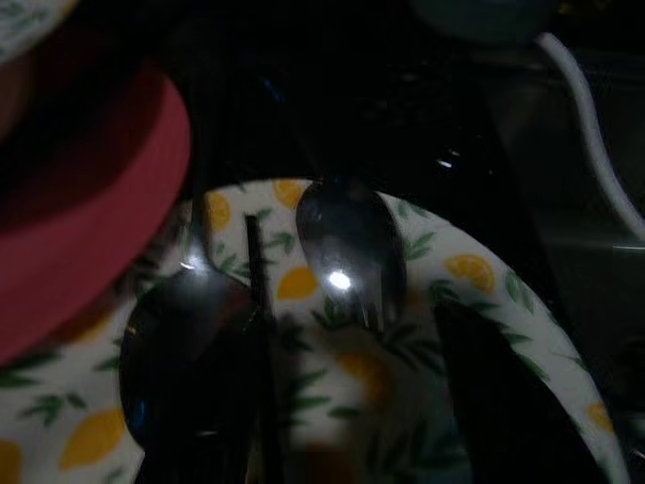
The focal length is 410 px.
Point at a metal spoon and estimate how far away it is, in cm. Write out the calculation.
Position in the image: (348, 253)
Opposite edges: (315, 272), (398, 233)
Apparent size = √((398 - 315)² + (272 - 233)²) = 92 px
Actual size ≈ 3.8 cm
Distance from the camera = focal length × actual size / apparent size = 410 × 3.8 / 92 = 16.9 cm
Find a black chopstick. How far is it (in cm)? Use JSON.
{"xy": [257, 292], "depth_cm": 15.0}
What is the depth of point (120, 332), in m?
0.136
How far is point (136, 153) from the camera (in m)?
0.175
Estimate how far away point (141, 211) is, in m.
0.155
